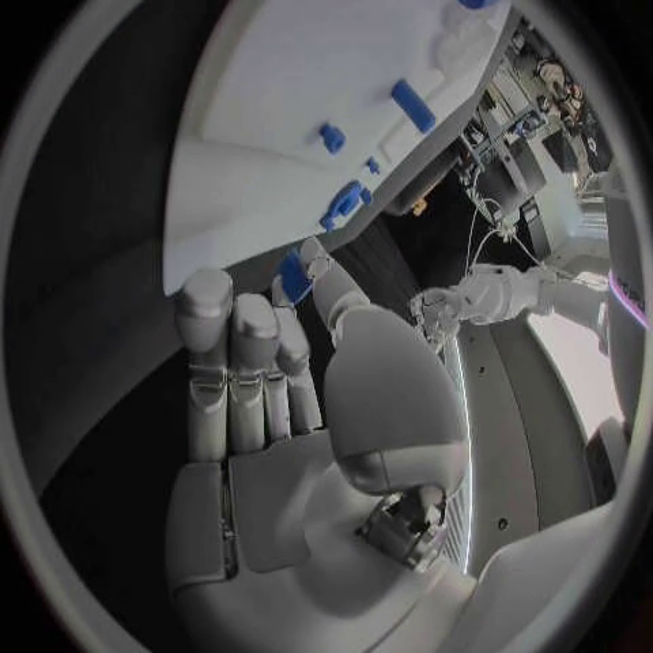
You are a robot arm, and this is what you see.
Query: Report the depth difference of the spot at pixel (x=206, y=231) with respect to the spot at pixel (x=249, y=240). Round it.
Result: -5 centimetres.
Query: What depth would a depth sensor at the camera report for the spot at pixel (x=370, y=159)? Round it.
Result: 19 centimetres.
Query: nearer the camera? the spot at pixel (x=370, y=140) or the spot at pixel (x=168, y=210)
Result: The spot at pixel (x=168, y=210).
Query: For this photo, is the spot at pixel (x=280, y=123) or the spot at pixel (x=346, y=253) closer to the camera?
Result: The spot at pixel (x=280, y=123).
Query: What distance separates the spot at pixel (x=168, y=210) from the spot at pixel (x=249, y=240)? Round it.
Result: 9 centimetres.
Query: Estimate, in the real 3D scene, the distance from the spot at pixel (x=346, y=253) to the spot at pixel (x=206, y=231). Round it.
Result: 149 centimetres.
